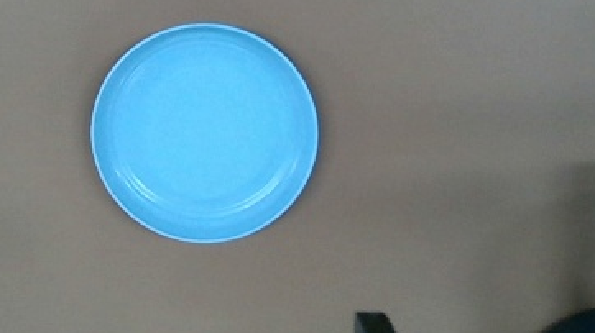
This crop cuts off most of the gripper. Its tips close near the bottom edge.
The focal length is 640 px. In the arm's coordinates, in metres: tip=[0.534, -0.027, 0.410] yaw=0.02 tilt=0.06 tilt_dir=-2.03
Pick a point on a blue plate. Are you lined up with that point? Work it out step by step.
Blue plate: pixel (206, 130)
Spot straight below the gripper: (209, 86)
Gap right in the picture ≈ -0.004 m
Gap up in the picture ≈ -0.040 m
Picture right, in the arm's axes = (cos(yaw), sin(yaw)) = (cos(0.02), sin(0.02)) = (1.000, 0.020)
Picture up, in the arm's axes = (-sin(yaw), cos(yaw)) = (-0.020, 1.000)
Move = gap right * picture right + gap up * picture up = -0.004 * (1.000, 0.020) + (-0.040) * (-0.020, 1.000) = (-0.003, -0.040) m
Goal = tip + move = (0.534, -0.027) + (-0.003, -0.040) = (0.531, -0.067) m
Length of the move = sqrt((-0.003)^2 + (-0.040)^2) = 0.040 m
Lined up (within 0.02 m)? 0.040 >= 0.02, so no
